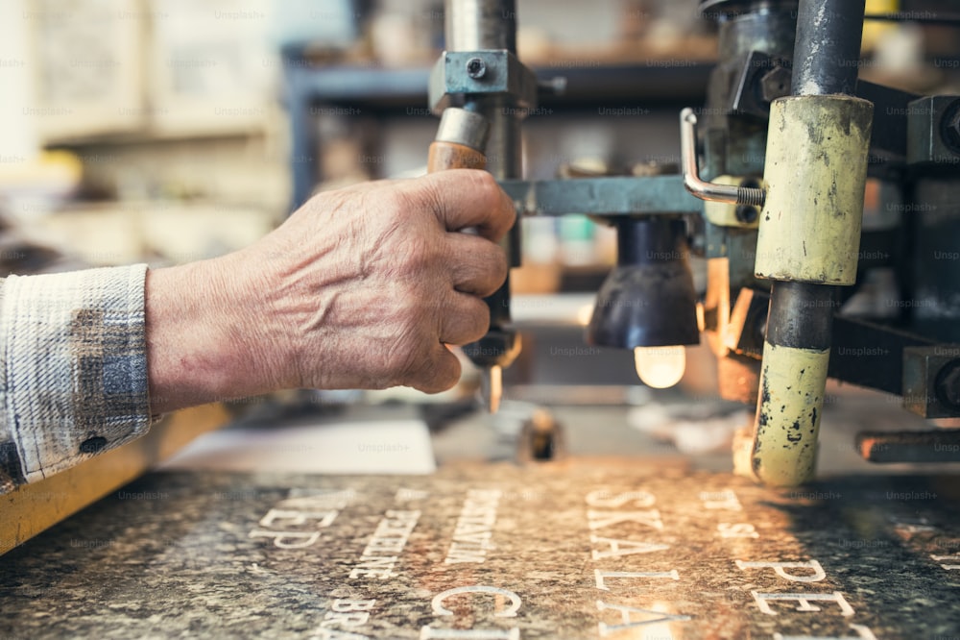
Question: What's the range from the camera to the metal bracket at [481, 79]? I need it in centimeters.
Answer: 58.4 cm

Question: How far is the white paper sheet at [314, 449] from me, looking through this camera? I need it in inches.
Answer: 31.2 in

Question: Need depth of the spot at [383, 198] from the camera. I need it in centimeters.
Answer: 55.2 cm

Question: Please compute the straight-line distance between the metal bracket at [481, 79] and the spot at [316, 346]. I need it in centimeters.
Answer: 15.6 cm

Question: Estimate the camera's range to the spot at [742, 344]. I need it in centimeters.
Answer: 58.6 cm

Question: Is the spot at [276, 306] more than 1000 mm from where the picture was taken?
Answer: nope

